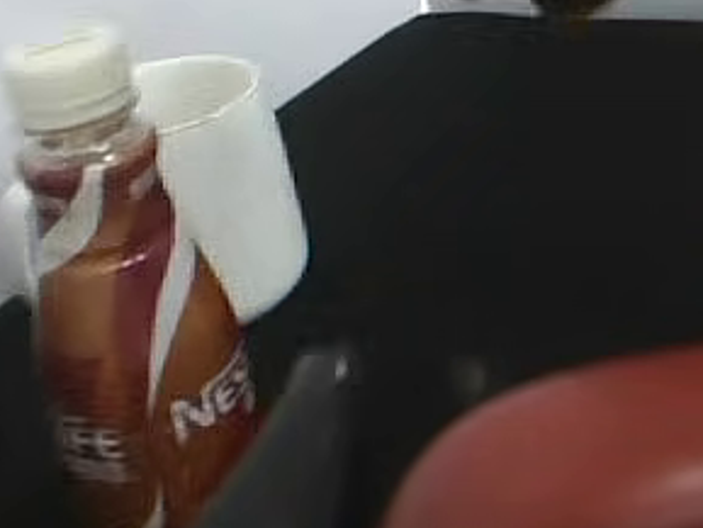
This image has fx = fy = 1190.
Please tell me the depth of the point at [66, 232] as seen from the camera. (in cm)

31.9

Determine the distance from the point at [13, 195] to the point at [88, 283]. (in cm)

15.1

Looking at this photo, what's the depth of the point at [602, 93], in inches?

24.6

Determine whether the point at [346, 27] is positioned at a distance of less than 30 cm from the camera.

no

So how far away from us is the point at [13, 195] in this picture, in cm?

45.8

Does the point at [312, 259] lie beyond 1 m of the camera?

no

